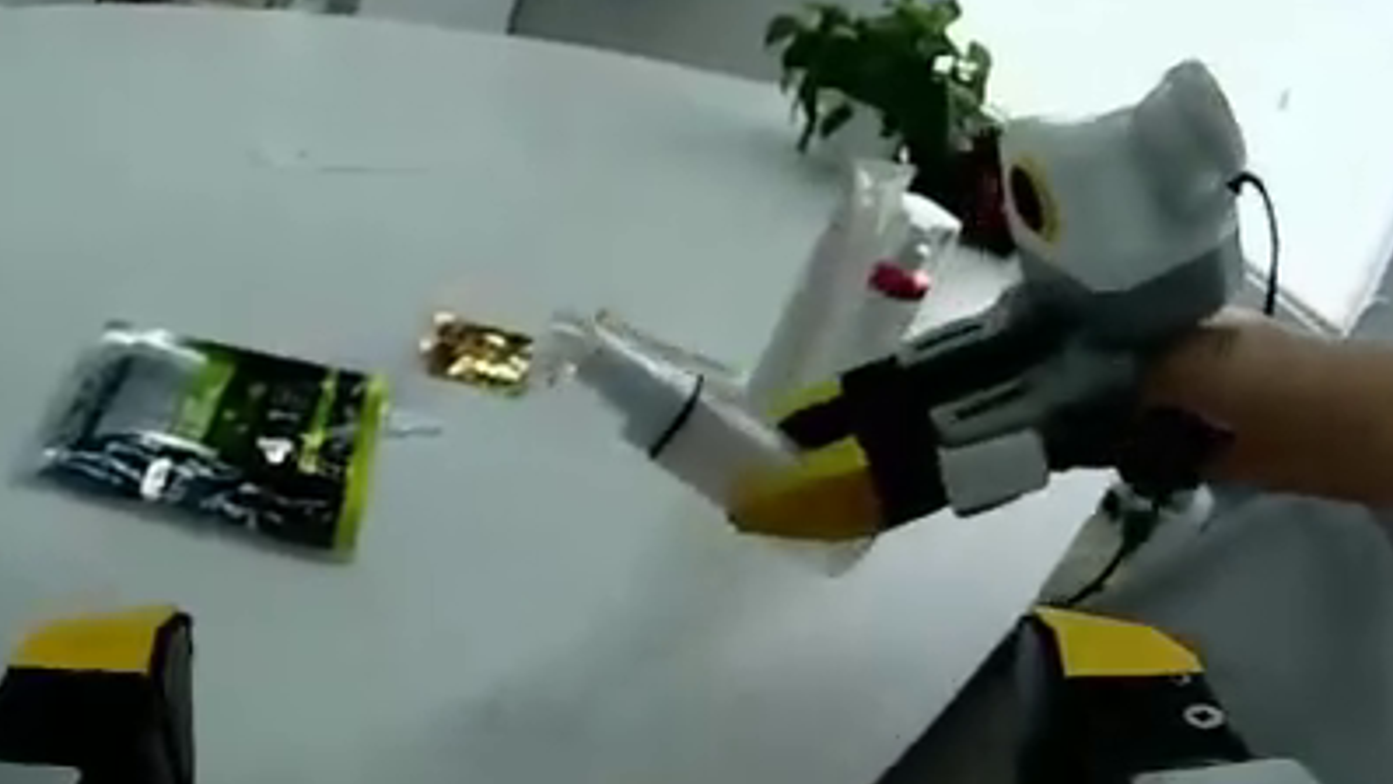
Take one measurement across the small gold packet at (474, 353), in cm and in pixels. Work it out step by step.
Physical size ≈ 6.4 cm
Edges: (426, 340), (531, 368)
Size in the image = sqrt((531 - 426)^2 + (368 - 340)^2) = 109 px
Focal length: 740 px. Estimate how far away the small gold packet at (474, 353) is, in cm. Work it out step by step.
Depth = focal length * physical size / size in the image = 740 * 6.4 / 109 = 43.4 cm
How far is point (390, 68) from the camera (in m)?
0.902
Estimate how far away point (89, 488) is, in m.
0.249
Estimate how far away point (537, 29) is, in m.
3.852
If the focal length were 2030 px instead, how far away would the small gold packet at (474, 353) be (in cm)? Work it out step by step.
Depth = focal length * physical size / size in the image = 2030 * 6.4 / 109 = 119.2 cm
